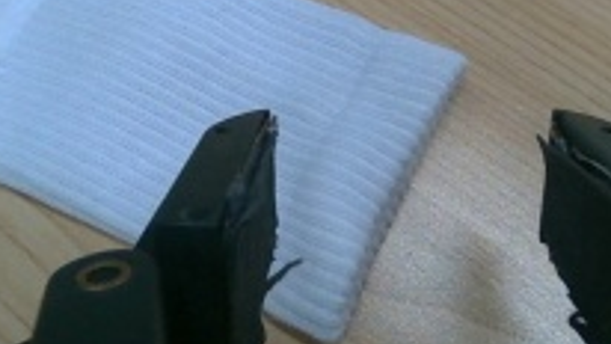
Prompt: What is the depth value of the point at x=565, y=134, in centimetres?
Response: Roughly 9.0 cm.

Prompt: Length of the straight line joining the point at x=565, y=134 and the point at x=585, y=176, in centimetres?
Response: Straight line: 1.0 cm.

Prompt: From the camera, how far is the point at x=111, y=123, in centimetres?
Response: It's 15.8 cm away.

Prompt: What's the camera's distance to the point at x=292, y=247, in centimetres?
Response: I'd estimate 14.5 cm.

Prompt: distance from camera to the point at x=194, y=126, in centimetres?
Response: Somewhere near 15.6 cm.

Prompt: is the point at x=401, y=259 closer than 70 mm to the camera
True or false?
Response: False

